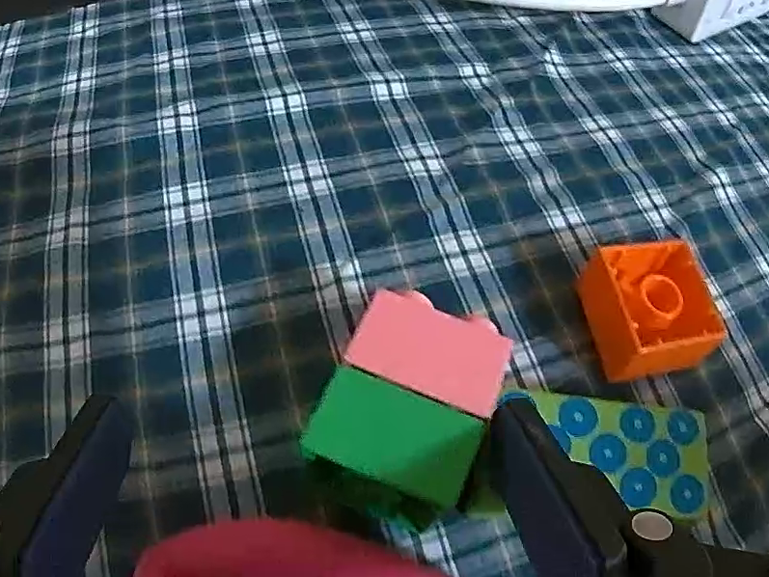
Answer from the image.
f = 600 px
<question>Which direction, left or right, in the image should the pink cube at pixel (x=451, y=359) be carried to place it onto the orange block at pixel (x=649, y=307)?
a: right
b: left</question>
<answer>a</answer>
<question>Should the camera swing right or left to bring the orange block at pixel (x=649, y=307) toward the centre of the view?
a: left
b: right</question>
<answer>b</answer>
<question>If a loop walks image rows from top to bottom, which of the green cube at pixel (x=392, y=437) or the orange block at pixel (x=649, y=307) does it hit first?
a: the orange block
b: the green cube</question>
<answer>a</answer>
